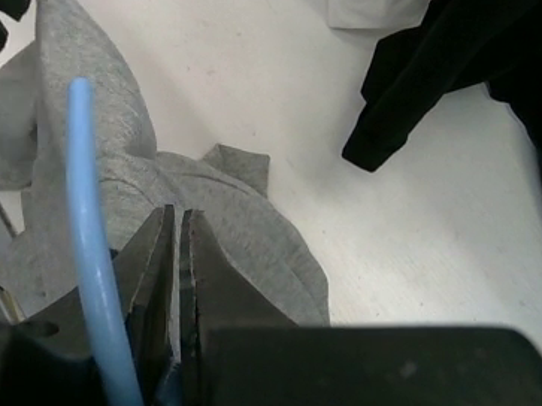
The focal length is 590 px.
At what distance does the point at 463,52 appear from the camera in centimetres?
31.0

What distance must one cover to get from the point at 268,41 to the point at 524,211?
0.813ft

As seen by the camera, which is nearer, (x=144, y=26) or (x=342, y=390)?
(x=342, y=390)

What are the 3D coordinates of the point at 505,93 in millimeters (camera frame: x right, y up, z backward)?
(191, 91, -496)

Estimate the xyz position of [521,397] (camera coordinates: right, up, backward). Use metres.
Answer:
(0.013, -0.010, -0.033)

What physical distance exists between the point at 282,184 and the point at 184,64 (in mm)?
135

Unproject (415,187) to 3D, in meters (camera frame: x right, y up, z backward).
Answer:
(0.113, 0.013, -0.477)

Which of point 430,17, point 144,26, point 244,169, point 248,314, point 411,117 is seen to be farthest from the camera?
point 144,26

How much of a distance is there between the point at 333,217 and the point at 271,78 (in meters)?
0.130

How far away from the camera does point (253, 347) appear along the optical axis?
0.033m

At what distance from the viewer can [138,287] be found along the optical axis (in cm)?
9.2

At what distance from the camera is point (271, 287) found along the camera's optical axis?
0.411 meters

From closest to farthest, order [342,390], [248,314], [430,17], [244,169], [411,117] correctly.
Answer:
[342,390], [248,314], [411,117], [430,17], [244,169]

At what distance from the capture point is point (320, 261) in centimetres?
45.5

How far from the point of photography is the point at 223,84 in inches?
19.31

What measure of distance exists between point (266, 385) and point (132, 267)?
0.236 ft

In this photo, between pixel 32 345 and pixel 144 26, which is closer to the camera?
pixel 32 345

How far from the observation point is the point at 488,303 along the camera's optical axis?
45.5 cm

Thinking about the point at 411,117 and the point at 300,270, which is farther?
the point at 300,270

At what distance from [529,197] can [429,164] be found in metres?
0.079

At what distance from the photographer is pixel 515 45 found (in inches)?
15.28

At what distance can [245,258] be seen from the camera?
0.412 metres

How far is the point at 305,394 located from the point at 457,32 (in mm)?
305
